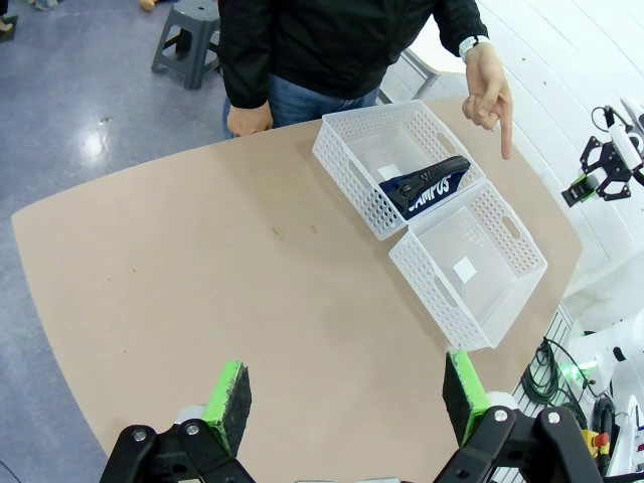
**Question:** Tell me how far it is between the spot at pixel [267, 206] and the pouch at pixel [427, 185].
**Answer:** 24.4 centimetres

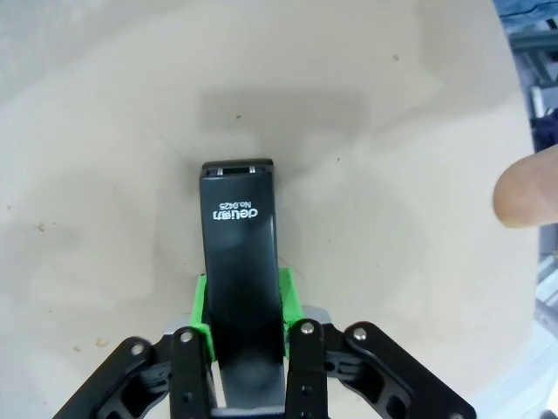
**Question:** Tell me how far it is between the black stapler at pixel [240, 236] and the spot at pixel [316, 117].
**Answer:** 6.9 centimetres

